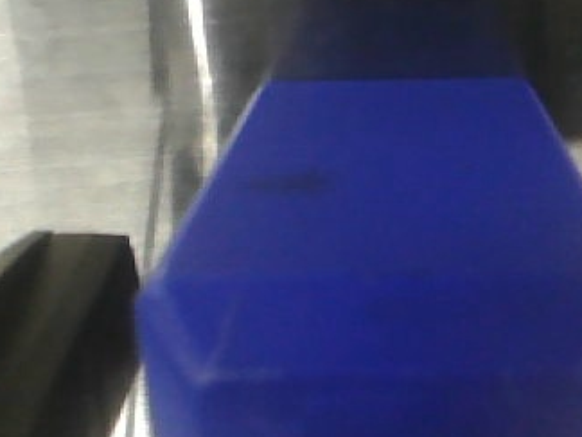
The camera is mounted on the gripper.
- the spot at (442, 283) distance from viewpoint: 3.1 inches
- viewer distance to the spot at (293, 315): 3.1 inches
- camera-to-spot at (79, 369) distance: 3.9 inches
- farthest of the spot at (378, 112) and the spot at (417, 310): the spot at (378, 112)
- greater camera distance (the spot at (507, 33), the spot at (63, 378)): the spot at (507, 33)
- range the spot at (378, 112) to the spot at (507, 33): 1.0 inches
